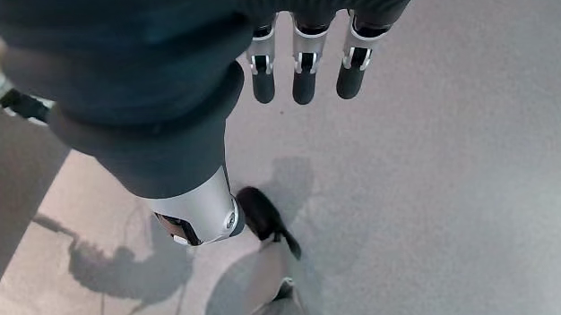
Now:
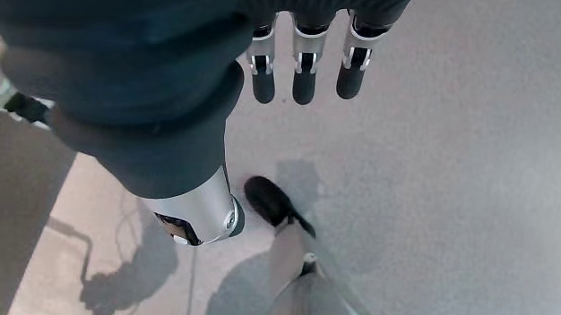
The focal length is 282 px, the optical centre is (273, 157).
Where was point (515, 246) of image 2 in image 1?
[499, 278]
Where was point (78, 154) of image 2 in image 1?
[71, 151]
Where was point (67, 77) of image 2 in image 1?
on the gripper
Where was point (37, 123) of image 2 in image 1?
[31, 118]
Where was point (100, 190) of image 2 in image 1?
[90, 189]
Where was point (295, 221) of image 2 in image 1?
[281, 238]
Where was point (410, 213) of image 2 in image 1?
[398, 236]
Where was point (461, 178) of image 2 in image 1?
[451, 205]
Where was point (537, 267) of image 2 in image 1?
[518, 300]
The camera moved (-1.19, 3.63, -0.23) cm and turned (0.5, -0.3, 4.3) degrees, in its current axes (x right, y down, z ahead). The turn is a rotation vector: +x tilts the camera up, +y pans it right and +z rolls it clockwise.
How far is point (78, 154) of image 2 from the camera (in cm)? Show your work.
In image 1: (71, 151)
Lens distortion: small
Corrected for the turn = (71, 151) rotated by (-0.5, 0.3, -4.3) degrees = (73, 169)
Shift in y = 169 - 154 = 15 px
Pixels from centre = 169 - 157 = 12 px
Depth = (focal length * move down - pixels from centre * move ahead) / shift = (282 * 3.63 - 12 * (-0.23)) / 15 = (1023.66 - (-2.76)) / 15 = 1026.42 / 15 = 68.4 cm
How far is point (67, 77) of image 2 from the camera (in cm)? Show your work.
In image 1: it moves with the camera, so can't triangulate
Depth by eye: about 6.8 cm
